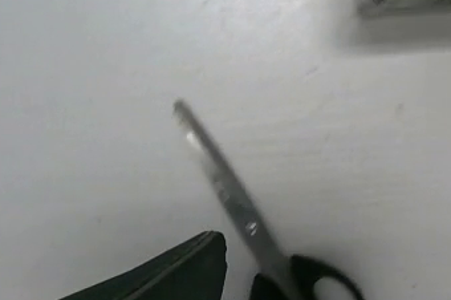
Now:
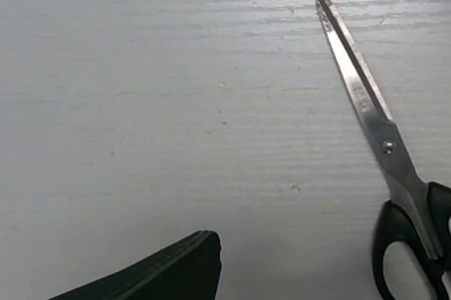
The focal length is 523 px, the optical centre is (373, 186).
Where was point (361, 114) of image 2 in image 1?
[224, 202]
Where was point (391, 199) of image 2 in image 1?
[260, 272]
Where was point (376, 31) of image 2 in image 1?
[231, 128]
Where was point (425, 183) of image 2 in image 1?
[288, 256]
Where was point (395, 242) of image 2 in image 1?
out of view
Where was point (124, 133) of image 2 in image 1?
[3, 236]
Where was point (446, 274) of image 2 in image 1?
out of view
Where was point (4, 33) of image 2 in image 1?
out of view
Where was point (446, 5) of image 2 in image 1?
[293, 101]
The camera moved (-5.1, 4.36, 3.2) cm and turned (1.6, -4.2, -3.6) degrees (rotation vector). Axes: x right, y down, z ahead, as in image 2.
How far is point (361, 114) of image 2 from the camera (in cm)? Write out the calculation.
In image 1: (224, 202)
Lens distortion: small
Without the rotation = (224, 202) rotated by (-1.6, 4.2, 3.6) degrees = (263, 208)
Disparity in x = 263 − 361 = -98 px
Pixels from centre = 263 − 373 = -110 px
Depth = (focal length × move right − pixels from centre × move ahead) / disparity = (523 × (-5.1) − (-110) × 3.2) / (-98) = (-2667.3 − (-352)) / (-98) = -2315.3 / (-98) = 23.6 cm
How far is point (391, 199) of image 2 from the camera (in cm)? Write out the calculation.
In image 1: (260, 272)
Lens distortion: small
Without the rotation = (260, 272) rotated by (-1.6, 4.2, 3.6) degrees = (294, 280)
Disparity in x = 294 − 391 = -97 px
Pixels from centre = 294 − 373 = -79 px
Depth = (focal length × move right − pixels from centre × move ahead) / disparity = (523 × (-5.1) − (-79) × 3.2) / (-97) = (-2667.3 − (-252.8)) / (-97) = -2414.5 / (-97) = 24.9 cm
